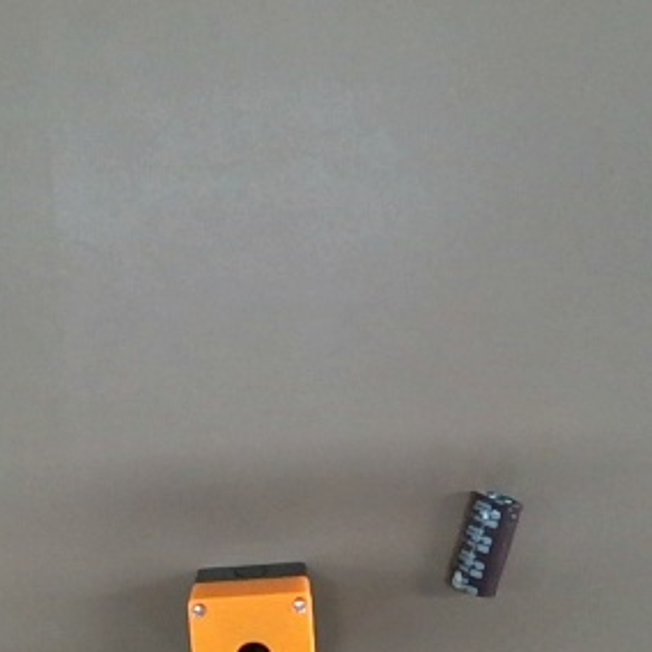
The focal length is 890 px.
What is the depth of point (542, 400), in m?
0.56
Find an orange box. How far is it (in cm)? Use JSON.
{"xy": [253, 616], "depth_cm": 51.9}
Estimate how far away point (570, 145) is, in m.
0.53
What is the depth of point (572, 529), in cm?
57.2
